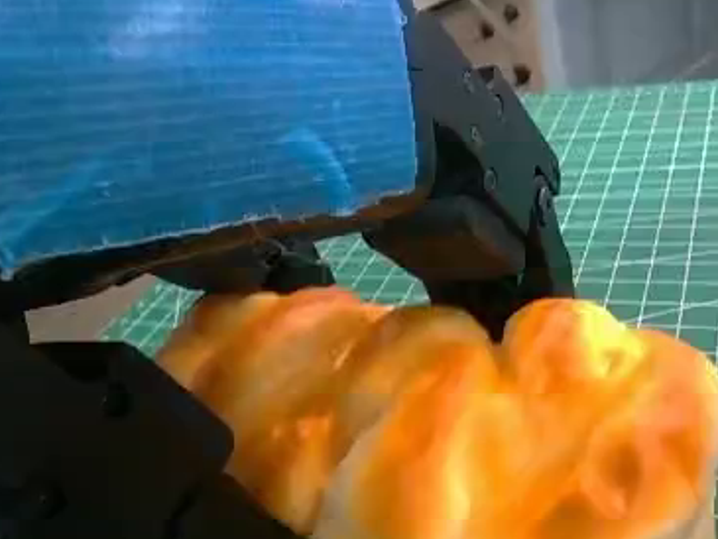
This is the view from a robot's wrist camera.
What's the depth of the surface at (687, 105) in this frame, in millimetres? Somewhere near 298 millimetres.
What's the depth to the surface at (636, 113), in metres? It's roughly 0.30 metres from the lens.
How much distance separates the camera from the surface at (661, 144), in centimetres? I'd estimate 27 centimetres.
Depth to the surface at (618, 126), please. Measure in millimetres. I'd say 296 millimetres.
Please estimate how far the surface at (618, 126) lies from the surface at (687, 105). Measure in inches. roughly 1 inch
